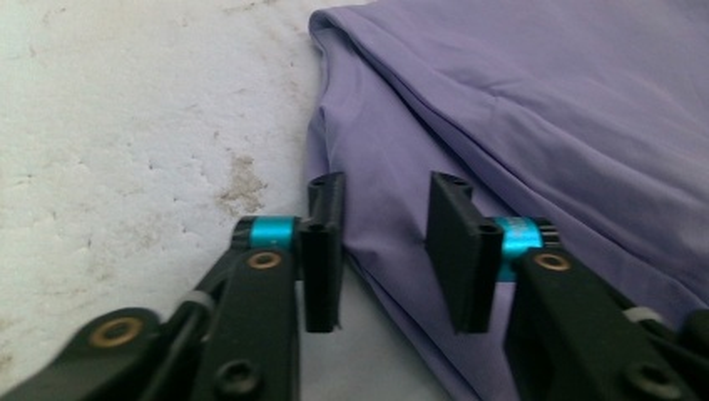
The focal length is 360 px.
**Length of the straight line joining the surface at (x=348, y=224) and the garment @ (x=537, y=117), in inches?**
The distance from the surface at (x=348, y=224) to the garment @ (x=537, y=117) is 3.1 in.

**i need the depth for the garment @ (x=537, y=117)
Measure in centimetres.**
The distance between the lens and the garment @ (x=537, y=117) is 12.5 cm.

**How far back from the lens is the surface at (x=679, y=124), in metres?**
The z-distance from the camera to the surface at (x=679, y=124) is 0.154 m.

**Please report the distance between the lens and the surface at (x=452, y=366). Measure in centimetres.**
The camera is separated from the surface at (x=452, y=366) by 8.3 cm.

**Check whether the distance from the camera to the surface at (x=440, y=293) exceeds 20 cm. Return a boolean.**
False

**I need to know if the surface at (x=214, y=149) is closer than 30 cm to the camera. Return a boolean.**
True

